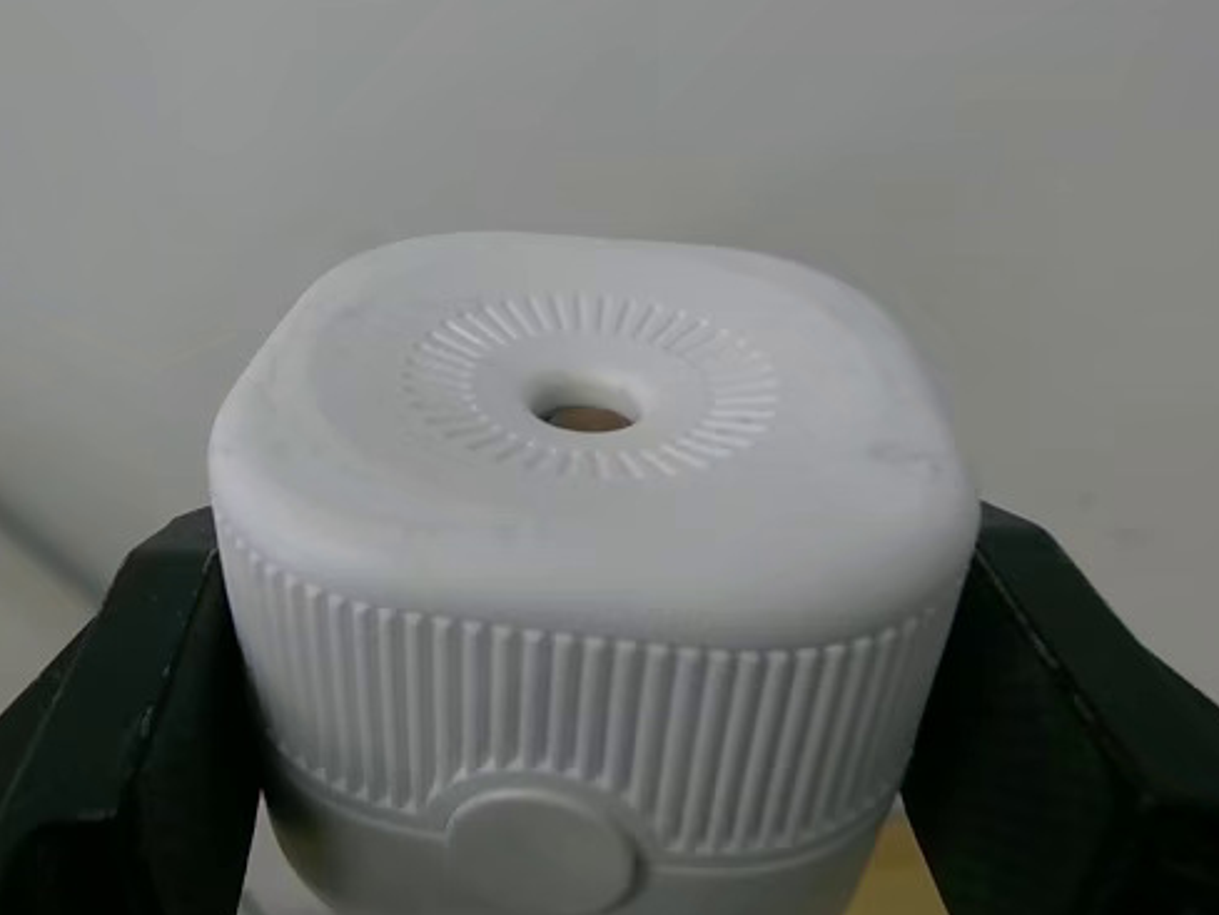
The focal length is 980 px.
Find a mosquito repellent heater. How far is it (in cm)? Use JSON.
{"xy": [594, 527], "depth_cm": 6.2}
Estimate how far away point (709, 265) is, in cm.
9.5
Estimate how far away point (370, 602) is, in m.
0.06
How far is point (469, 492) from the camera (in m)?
0.07
